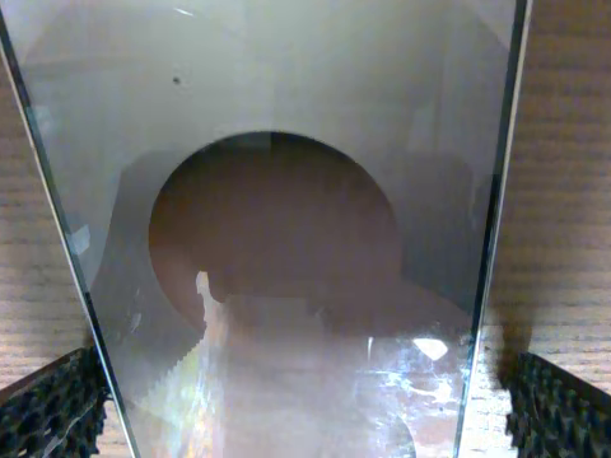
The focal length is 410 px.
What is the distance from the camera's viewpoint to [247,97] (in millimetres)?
71

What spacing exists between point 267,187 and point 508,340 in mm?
65

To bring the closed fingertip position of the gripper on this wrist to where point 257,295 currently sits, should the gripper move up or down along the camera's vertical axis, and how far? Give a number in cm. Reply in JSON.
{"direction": "up", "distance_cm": 2.0}

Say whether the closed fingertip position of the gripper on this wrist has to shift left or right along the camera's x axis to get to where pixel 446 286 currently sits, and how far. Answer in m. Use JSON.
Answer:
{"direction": "right", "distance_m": 0.028}

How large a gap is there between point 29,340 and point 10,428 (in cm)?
3.5

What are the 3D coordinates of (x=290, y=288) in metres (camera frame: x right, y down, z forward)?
(-0.003, 0.012, 0.087)

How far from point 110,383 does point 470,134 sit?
9.6 centimetres

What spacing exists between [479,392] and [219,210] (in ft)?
0.25

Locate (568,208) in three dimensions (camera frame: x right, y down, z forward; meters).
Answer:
(0.052, -0.004, 0.080)

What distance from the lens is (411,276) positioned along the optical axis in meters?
0.09

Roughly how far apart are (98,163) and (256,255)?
0.03 m

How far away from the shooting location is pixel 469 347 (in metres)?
0.09

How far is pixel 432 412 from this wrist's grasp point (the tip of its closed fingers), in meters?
0.03

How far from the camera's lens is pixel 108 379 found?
9.7 centimetres

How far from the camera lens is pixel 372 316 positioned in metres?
0.09

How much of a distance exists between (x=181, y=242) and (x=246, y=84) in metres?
0.03

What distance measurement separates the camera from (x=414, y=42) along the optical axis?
67 mm

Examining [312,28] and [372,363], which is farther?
[372,363]

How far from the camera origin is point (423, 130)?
7.3 cm

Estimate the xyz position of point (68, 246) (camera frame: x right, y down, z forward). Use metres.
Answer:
(-0.047, 0.003, 0.083)

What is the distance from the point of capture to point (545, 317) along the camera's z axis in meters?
0.09

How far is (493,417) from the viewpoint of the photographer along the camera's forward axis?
103 millimetres

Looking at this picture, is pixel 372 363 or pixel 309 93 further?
pixel 372 363

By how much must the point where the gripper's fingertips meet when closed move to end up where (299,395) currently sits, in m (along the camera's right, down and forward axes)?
(-0.003, 0.006, 0.004)

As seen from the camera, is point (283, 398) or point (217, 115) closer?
point (217, 115)
